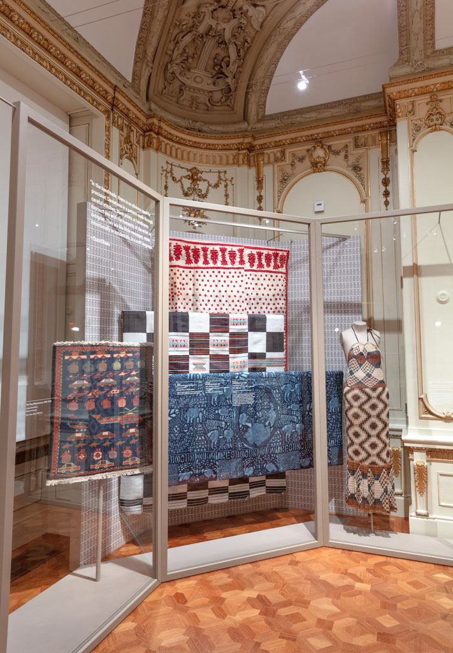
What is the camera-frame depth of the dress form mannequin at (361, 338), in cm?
300.8
